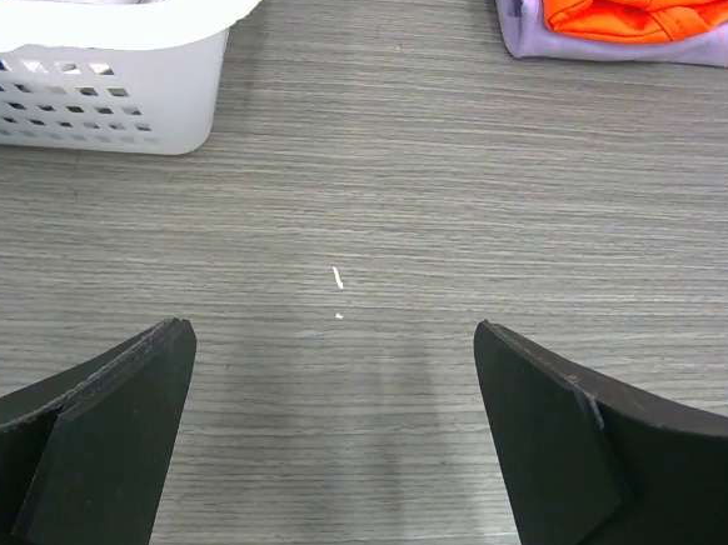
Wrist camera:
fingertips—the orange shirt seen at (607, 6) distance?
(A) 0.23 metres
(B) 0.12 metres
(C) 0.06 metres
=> (A) 0.23 metres
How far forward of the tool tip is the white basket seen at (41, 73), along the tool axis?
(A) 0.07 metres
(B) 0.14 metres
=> (A) 0.07 metres
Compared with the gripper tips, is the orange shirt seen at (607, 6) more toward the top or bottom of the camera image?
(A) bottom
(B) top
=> (B) top
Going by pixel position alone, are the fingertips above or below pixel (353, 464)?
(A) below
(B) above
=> (B) above
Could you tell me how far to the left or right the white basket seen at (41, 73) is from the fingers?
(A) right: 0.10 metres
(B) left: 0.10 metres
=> (B) left: 0.10 metres
